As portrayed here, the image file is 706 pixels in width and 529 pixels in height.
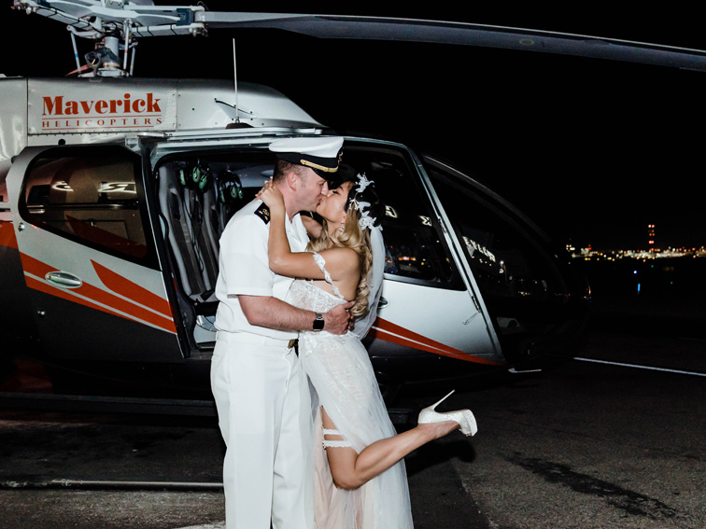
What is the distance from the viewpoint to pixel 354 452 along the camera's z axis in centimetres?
285

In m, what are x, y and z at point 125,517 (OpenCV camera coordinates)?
(-1.18, 1.31, 3.51)

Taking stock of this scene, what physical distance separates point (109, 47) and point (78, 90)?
1.24 ft

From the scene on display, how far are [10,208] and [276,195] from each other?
8.33 feet

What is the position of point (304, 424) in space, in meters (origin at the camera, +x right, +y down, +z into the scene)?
(-0.20, 0.66, 2.78)

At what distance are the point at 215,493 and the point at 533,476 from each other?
1.92m

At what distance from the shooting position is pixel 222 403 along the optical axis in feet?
8.67

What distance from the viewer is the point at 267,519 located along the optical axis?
8.65 ft

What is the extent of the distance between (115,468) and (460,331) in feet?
7.88

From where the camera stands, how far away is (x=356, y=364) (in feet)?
9.57

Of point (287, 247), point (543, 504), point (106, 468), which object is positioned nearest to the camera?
point (287, 247)

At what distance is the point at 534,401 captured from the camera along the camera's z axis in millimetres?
6207

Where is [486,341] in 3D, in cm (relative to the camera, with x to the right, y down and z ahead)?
(88, 51, 446)

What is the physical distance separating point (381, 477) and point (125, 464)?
7.55 feet

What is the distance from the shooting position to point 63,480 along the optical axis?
399 cm

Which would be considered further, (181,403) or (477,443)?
(477,443)

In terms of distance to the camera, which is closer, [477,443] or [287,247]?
[287,247]

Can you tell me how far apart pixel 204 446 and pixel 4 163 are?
7.84 feet

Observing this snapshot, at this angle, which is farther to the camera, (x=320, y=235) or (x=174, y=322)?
(x=174, y=322)

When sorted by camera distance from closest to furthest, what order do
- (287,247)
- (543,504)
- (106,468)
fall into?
(287,247) → (543,504) → (106,468)

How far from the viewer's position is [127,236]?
169 inches

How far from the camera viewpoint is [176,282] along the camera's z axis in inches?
173

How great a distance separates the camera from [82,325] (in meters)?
4.32
